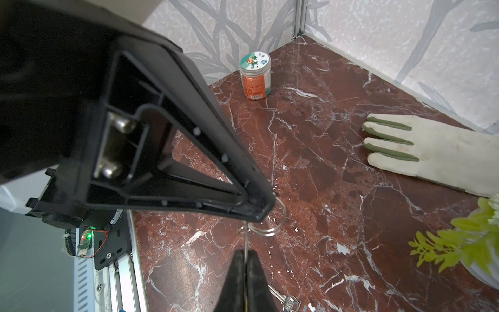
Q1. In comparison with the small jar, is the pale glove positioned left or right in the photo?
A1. Right

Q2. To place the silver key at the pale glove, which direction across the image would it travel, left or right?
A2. Right

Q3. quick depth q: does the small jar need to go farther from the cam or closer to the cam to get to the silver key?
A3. Closer

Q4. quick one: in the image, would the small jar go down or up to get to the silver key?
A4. Down

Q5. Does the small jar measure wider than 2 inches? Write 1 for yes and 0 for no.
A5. 1

